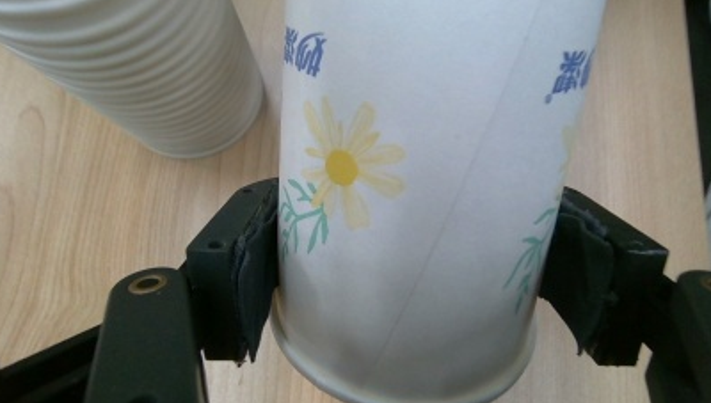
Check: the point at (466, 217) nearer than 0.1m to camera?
yes
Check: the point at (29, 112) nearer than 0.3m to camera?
yes
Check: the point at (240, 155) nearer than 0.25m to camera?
yes
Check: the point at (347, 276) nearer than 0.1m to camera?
yes
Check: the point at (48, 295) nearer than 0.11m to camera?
no
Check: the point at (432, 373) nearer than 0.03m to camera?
no
